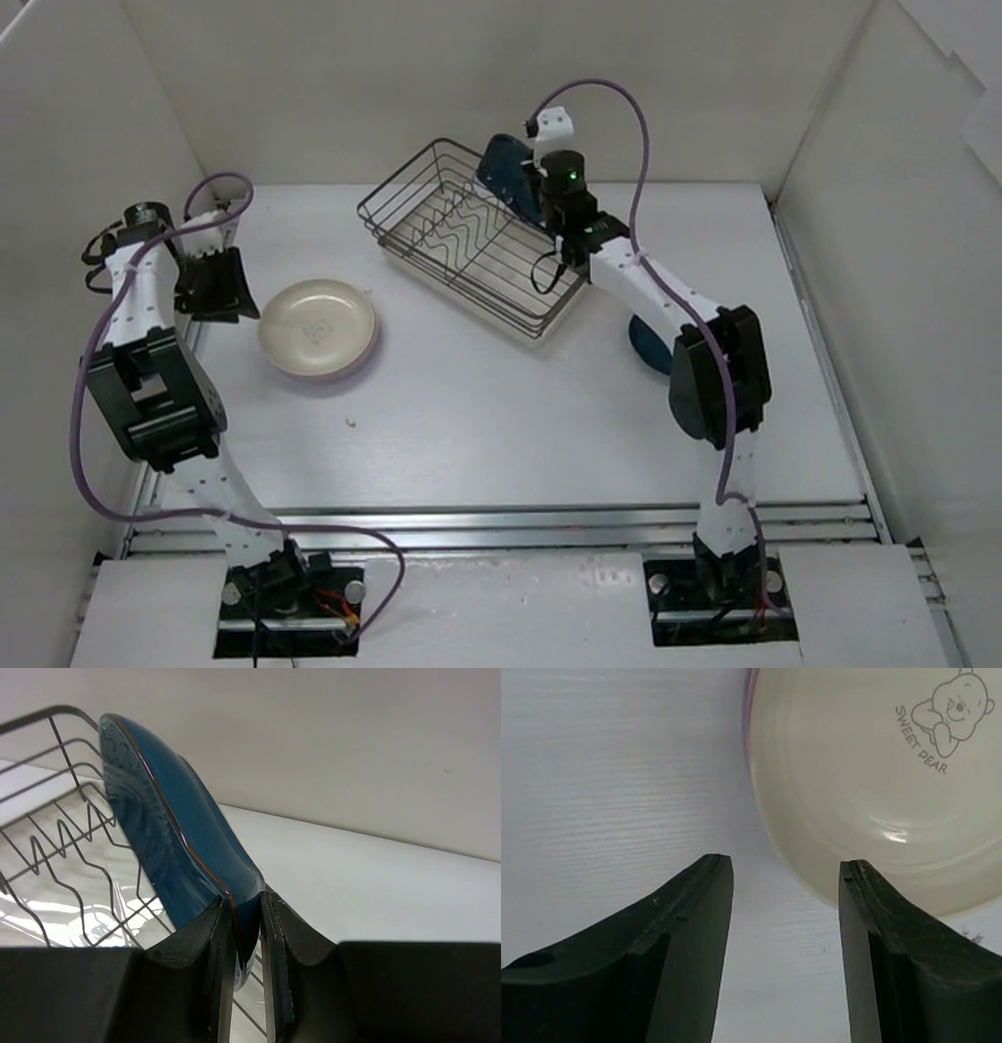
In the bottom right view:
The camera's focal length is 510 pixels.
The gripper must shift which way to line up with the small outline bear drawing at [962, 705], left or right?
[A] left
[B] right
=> B
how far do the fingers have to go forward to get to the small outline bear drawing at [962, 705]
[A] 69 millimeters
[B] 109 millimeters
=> B
